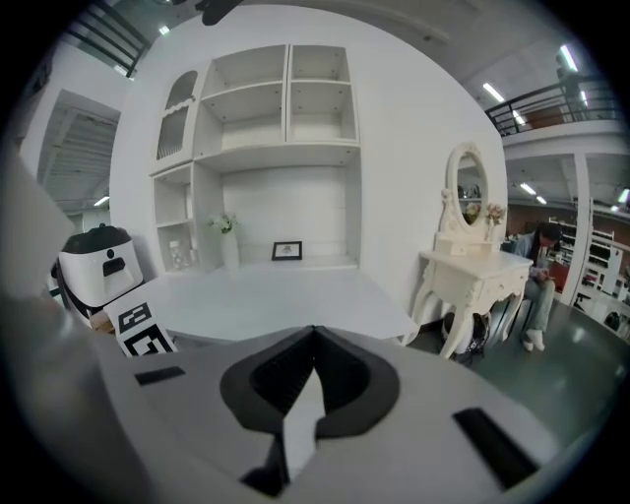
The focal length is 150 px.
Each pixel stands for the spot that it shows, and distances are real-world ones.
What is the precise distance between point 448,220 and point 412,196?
32.9 centimetres

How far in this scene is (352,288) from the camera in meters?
0.46

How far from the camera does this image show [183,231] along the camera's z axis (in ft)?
2.22

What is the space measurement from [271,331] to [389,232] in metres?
0.82

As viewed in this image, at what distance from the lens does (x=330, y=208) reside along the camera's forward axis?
0.77 meters

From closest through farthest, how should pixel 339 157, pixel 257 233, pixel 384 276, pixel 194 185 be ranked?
pixel 194 185
pixel 339 157
pixel 257 233
pixel 384 276

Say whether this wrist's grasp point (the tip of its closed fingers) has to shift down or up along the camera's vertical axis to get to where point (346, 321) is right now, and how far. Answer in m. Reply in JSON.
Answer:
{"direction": "down", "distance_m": 0.102}

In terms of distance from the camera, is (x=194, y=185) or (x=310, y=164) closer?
(x=194, y=185)

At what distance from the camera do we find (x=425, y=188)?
784 mm

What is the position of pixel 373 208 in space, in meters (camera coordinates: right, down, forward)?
(0.318, -0.254, 0.789)

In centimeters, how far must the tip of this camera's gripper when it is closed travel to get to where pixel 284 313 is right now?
26.6

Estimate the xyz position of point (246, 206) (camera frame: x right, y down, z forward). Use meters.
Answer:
(-0.382, -0.253, 0.735)

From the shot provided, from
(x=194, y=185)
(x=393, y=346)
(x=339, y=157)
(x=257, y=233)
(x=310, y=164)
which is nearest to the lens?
(x=393, y=346)

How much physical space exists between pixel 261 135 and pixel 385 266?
41.51 inches

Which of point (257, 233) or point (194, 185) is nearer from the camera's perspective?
point (194, 185)

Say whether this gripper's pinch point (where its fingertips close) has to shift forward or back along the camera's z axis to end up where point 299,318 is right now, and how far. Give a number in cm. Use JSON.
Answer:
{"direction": "forward", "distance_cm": 22.1}

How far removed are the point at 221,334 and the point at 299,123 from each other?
958 millimetres

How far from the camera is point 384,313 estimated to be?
33.2 cm

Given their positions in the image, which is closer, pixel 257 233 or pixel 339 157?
pixel 339 157

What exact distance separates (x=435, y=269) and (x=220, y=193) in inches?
52.24

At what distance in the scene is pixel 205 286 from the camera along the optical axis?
1.515ft

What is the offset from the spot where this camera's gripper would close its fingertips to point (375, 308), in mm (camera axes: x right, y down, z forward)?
(157, 90, 247)

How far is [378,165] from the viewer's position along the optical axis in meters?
0.73

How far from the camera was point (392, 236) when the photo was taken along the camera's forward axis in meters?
0.84

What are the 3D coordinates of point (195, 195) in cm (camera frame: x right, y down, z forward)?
(-51.0, -24.1, 49.2)

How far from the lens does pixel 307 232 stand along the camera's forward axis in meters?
0.80

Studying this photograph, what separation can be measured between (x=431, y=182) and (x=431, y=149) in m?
0.24
